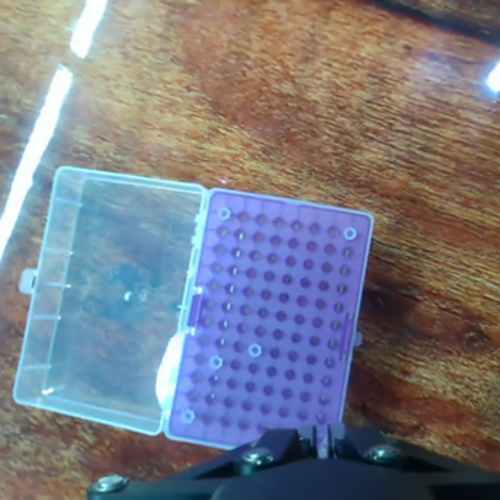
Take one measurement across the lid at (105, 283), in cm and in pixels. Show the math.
True size ~ 13.2 cm
Endpoints: (81, 416), (126, 176)
Size in the image = sqrt((126 - 81)**2 + (416 - 176)**2) = 244 px
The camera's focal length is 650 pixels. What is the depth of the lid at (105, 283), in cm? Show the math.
Distance from the camera = focal length * true size / size in the image = 650 * 13.2 / 244 = 35.2 cm
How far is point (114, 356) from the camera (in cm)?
36.2
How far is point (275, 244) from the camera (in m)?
0.318
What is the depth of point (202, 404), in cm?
31.4
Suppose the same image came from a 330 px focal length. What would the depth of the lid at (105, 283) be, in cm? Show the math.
Distance from the camera = focal length * true size / size in the image = 330 * 13.2 / 244 = 17.9 cm
